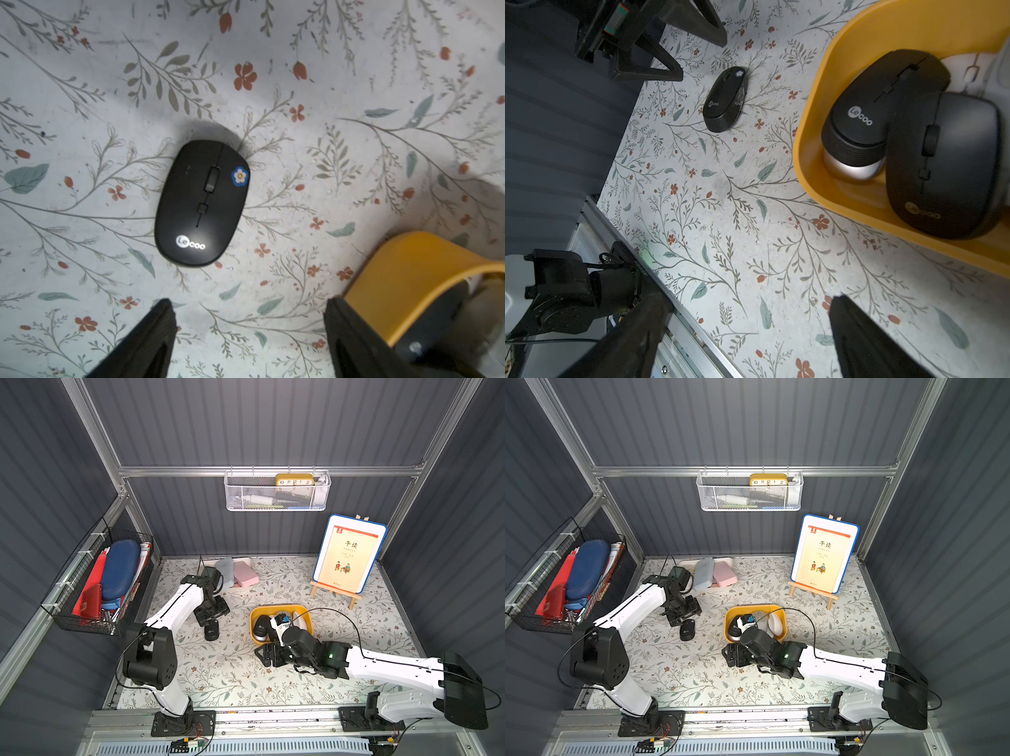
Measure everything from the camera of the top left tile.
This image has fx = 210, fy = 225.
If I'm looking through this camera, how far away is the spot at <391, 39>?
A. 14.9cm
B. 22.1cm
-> A. 14.9cm
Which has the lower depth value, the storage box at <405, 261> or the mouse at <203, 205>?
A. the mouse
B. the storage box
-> A. the mouse
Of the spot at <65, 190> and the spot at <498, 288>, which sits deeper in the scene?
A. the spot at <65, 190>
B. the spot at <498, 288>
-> B. the spot at <498, 288>
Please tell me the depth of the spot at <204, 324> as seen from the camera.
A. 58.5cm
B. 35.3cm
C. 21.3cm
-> C. 21.3cm
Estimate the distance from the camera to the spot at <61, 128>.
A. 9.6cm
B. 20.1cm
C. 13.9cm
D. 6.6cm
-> C. 13.9cm
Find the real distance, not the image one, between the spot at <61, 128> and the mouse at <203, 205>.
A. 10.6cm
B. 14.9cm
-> A. 10.6cm
